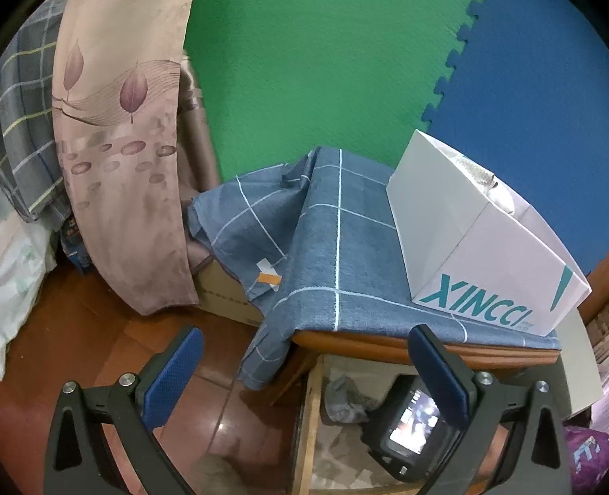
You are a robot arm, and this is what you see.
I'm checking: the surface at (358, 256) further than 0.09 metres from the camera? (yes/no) Yes.
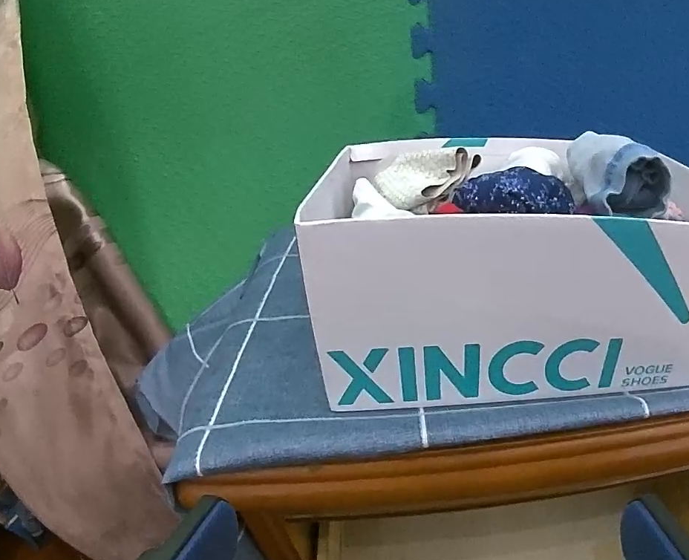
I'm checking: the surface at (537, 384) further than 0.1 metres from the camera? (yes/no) Yes.
